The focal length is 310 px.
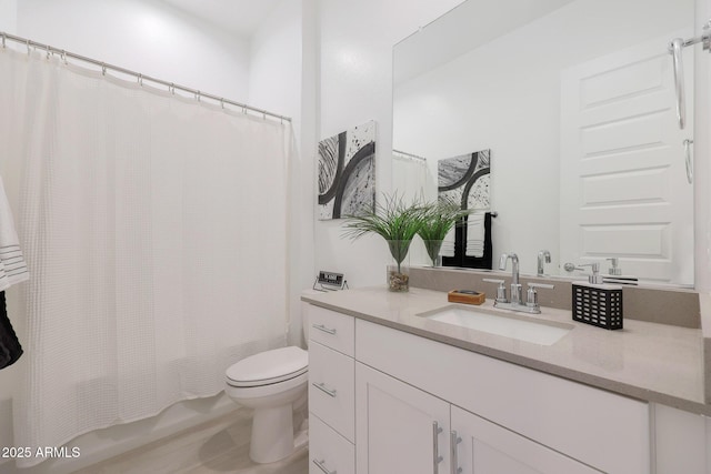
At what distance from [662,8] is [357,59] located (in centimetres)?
137

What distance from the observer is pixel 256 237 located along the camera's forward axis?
6.68 feet

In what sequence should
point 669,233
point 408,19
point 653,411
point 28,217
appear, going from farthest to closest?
1. point 408,19
2. point 28,217
3. point 669,233
4. point 653,411

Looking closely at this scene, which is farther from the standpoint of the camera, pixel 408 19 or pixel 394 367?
pixel 408 19

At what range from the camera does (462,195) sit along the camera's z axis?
1404 mm

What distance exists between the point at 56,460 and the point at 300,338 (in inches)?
50.9

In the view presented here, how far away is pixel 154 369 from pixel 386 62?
2.07 meters

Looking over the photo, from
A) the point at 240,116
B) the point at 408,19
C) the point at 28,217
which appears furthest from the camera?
the point at 240,116

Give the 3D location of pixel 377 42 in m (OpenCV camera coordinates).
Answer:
(0.12, -1.10, 1.76)

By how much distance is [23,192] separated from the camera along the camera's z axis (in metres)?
1.32

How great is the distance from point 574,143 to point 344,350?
3.57ft

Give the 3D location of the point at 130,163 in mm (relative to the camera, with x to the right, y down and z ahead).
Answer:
(-1157, -377, 1604)

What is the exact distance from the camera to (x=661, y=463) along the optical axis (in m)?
0.52

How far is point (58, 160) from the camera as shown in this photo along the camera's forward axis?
55.0 inches

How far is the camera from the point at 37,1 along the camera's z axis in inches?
73.9

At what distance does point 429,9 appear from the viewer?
59.5 inches

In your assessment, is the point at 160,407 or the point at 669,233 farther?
the point at 160,407

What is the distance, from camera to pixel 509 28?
1.27m

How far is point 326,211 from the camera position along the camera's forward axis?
2082 millimetres

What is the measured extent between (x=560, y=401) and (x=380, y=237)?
121 cm

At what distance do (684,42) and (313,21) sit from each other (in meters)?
2.08

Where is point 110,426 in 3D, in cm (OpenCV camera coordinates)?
(-125, 97, 159)
